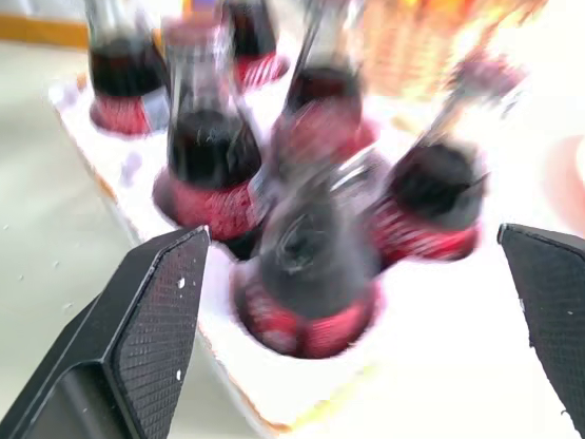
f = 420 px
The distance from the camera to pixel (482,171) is 17.0 cm.
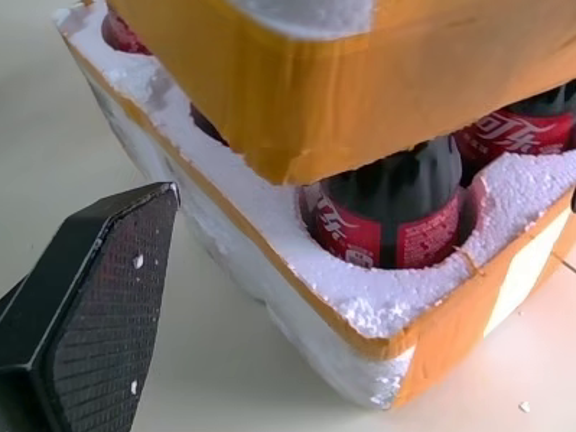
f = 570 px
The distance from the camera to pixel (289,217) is 19.7 cm.
